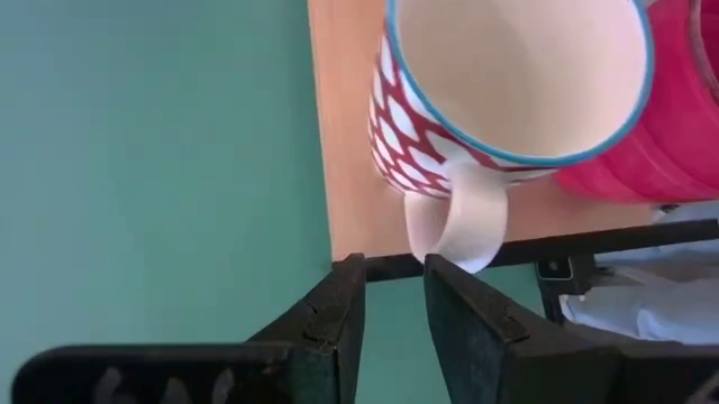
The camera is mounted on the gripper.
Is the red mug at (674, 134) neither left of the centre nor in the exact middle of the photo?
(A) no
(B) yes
B
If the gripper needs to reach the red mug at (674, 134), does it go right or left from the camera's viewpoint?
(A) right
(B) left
A
